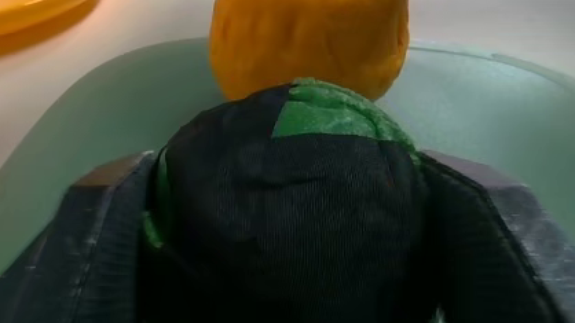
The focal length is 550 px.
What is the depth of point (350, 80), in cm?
16.5
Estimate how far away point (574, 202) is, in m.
0.148
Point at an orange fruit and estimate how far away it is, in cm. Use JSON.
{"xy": [311, 3], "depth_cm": 15.7}
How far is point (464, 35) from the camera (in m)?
0.243
